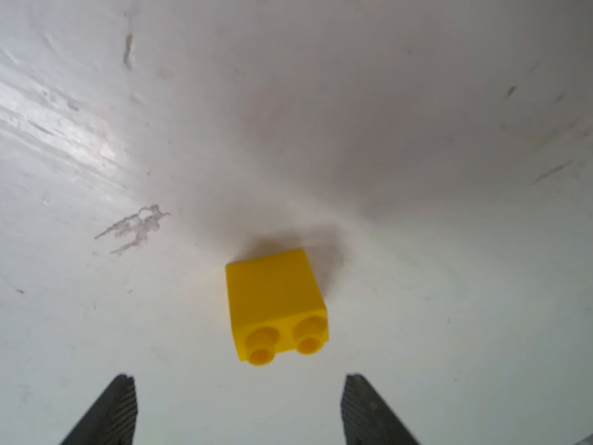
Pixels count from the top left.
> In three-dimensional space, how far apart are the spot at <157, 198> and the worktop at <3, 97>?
0.052 meters
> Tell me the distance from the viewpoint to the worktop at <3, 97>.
0.084 meters
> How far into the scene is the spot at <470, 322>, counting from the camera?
0.199 meters
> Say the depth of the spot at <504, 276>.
0.184 meters
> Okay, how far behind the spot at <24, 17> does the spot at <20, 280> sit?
0.042 meters
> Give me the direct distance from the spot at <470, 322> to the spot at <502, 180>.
0.078 meters
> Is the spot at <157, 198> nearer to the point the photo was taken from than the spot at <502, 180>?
yes
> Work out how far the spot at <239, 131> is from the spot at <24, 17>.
0.064 meters
